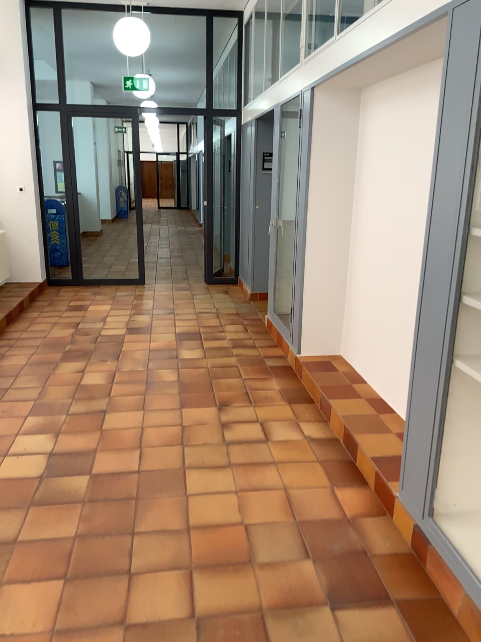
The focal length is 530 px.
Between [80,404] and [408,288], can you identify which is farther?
[80,404]

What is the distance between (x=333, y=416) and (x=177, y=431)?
99cm

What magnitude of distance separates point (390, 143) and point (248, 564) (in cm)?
261

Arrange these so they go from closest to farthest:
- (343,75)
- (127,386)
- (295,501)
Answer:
(295,501)
(343,75)
(127,386)

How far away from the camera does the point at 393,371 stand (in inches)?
130

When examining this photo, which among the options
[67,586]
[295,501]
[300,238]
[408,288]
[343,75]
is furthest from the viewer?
[300,238]

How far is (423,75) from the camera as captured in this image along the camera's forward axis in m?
2.91

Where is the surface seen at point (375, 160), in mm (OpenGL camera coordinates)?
(938, 1055, -3662)

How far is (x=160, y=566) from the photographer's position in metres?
2.16

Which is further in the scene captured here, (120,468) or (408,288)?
(408,288)

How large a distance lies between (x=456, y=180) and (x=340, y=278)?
2.35 m

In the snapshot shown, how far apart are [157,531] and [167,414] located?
47.1 inches

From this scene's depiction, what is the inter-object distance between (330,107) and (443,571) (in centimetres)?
315

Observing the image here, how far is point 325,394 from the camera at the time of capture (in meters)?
3.75

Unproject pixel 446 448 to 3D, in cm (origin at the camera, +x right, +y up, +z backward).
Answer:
(87, -57, -224)

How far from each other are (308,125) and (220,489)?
282 cm

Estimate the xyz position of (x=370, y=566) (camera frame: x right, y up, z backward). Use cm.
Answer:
(54, -104, -219)

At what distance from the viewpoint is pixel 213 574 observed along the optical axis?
213 cm

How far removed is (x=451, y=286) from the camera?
2057 mm

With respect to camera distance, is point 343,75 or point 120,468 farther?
point 343,75

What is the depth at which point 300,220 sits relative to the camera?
435 cm

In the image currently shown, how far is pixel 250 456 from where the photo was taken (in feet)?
9.88

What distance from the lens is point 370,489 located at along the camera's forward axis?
271 cm
